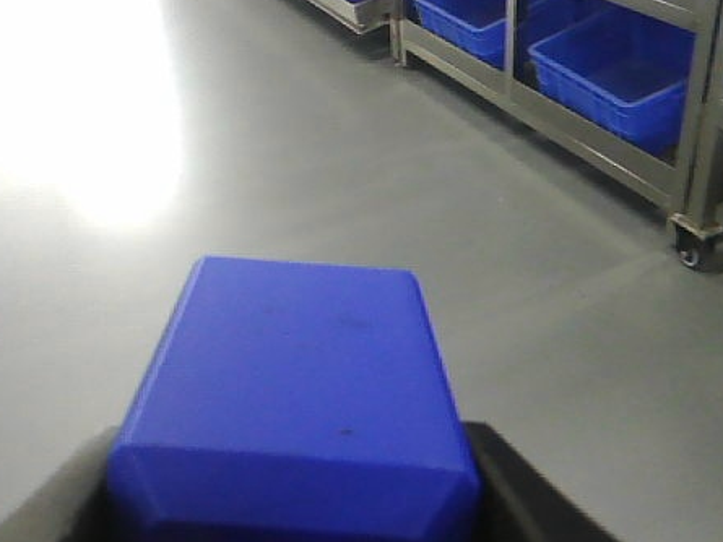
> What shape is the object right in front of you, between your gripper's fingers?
It is a block with flat faces and rounded edges.
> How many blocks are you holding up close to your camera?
There is one block.
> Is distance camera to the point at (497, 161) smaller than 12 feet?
yes
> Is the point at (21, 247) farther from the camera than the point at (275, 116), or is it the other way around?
the point at (275, 116)
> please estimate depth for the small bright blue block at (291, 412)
approximately 0.3 feet
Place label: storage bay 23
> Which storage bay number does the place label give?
The label gives storage bay 23.
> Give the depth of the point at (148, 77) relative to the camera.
approximately 9.8 feet
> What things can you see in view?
I can see a blue block, a metal rack on wheels, blue plastic bins and a smooth grey floor.
